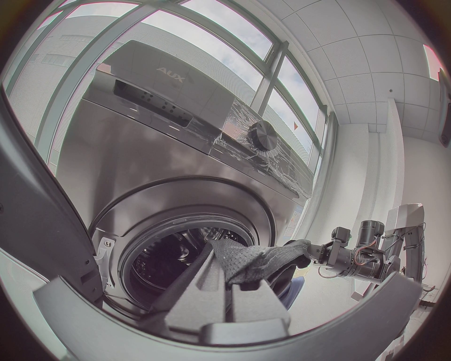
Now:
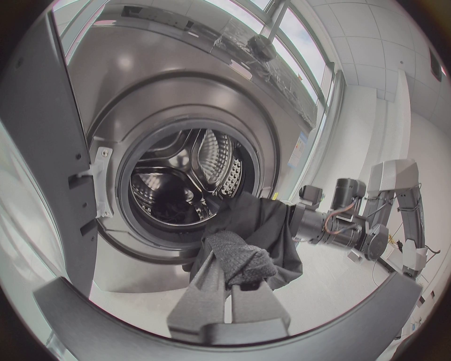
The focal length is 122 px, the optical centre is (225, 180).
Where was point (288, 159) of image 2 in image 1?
[283, 233]
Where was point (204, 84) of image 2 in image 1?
[202, 186]
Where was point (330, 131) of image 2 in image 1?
[326, 174]
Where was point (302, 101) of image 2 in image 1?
[299, 178]
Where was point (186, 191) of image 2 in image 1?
[181, 249]
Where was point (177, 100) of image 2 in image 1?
[176, 202]
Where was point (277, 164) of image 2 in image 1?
[271, 240]
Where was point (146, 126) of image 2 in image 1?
[147, 226]
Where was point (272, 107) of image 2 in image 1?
[269, 195]
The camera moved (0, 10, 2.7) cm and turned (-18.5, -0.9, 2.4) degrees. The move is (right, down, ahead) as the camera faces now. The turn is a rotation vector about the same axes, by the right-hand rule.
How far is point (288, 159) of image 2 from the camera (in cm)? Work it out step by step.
Match in image 1: (283, 233)
Lens distortion: too large to triangulate
Depth by eye ≈ 33.0 cm
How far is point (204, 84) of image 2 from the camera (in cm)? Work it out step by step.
Match in image 1: (202, 186)
Lens distortion: too large to triangulate
Depth by eye ≈ 16.2 cm
